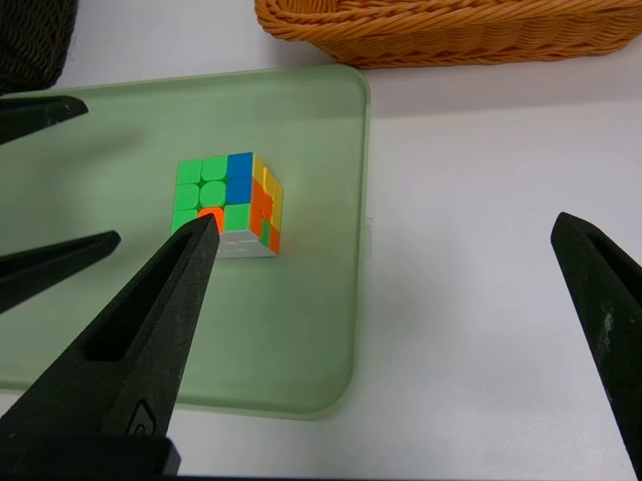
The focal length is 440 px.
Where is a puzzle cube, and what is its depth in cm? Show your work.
Location: (229, 188)
Edge pixels: (174, 204), (281, 204)
Apparent size = 281 - 174 = 107 px
Real size ≈ 7.6 cm
Depth = focal length × real size / apparent size = 440 × 7.6 / 107 = 31.3 cm
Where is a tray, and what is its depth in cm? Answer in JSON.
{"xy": [76, 181], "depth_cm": 38.7}
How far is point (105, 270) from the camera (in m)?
0.353
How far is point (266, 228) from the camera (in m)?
0.305
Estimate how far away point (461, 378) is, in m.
0.278
